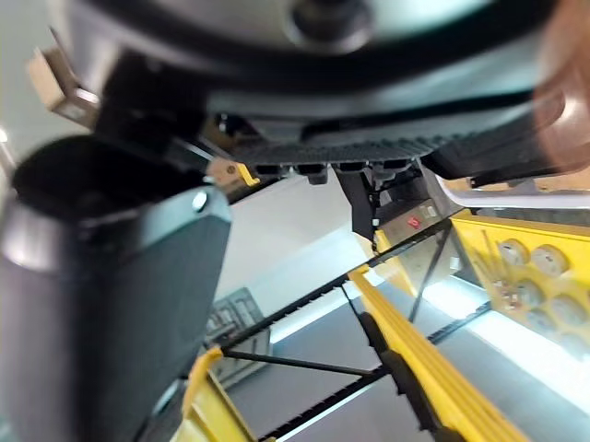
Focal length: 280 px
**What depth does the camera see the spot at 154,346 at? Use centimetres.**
6.4 centimetres.

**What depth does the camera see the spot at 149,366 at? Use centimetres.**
6.5 centimetres.

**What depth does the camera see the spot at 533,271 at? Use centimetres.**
95.2 centimetres.

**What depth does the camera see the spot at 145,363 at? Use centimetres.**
6.3 centimetres.

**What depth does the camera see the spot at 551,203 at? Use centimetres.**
41.1 centimetres.

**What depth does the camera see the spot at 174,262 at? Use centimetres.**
6.2 centimetres.

